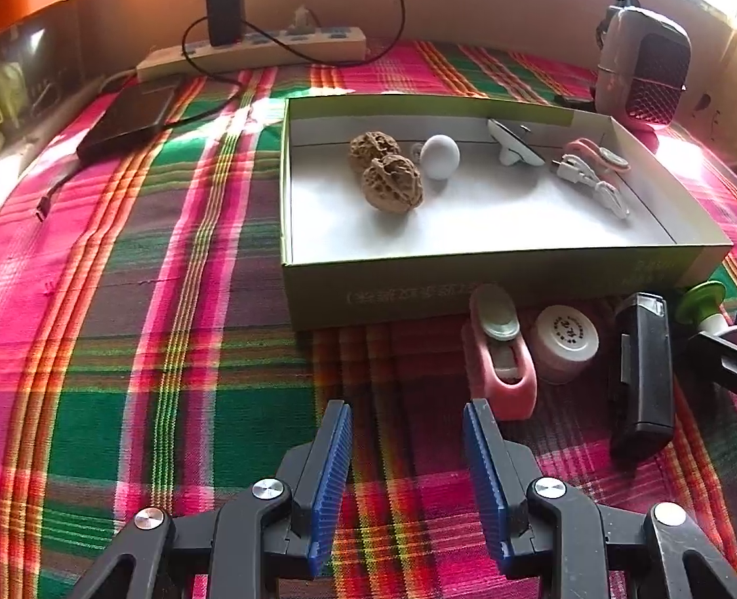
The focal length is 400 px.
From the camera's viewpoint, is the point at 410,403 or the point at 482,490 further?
the point at 410,403

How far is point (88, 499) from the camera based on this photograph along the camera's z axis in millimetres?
107

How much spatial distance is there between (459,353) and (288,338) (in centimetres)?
6.7

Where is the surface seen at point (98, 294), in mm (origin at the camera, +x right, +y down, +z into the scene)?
(-133, -3, 167)

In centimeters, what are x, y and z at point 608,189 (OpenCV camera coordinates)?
(15.1, -7.2, 21.8)

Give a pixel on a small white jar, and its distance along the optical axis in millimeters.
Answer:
(567, 342), 135 millimeters

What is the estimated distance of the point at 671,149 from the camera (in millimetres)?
324

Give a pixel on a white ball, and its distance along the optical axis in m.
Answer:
(440,155), 0.212 m

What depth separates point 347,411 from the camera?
112mm

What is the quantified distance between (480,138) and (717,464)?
24.4 centimetres

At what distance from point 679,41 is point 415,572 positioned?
0.475m

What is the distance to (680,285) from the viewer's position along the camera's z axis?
0.181m

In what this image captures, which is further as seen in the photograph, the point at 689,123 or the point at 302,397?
the point at 689,123

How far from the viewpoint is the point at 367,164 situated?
207mm

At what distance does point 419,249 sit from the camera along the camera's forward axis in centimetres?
18.8

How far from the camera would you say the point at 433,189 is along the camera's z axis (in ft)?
0.724

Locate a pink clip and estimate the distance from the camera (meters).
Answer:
(501, 351), 0.130 meters

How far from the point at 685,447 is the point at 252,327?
0.623ft

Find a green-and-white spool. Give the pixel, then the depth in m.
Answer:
[705,309], 0.145 m

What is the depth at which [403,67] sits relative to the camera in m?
0.376

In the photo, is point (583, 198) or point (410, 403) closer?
point (410, 403)

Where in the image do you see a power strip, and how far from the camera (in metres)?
(256, 53), 0.358 metres

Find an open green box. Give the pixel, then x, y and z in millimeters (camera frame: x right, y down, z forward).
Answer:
[472, 283], at (39, -6, 148)
